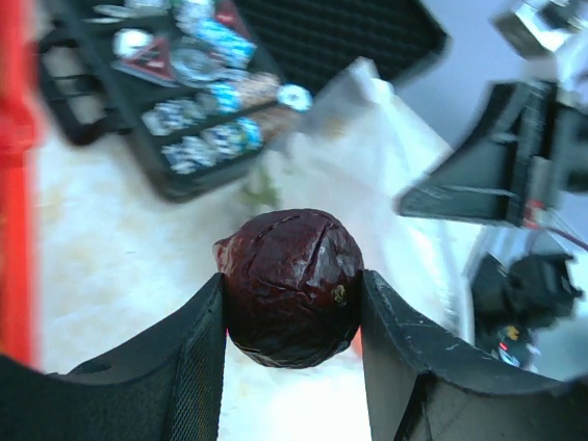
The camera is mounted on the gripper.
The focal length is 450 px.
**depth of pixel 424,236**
Maybe 34.5 centimetres.

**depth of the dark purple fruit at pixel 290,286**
Maybe 12.4 centimetres.

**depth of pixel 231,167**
Maybe 51.4 centimetres.

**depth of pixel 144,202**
Maybe 50.4 centimetres.

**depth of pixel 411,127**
Maybe 77.4 centimetres.

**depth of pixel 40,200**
Maybe 45.7 centimetres.

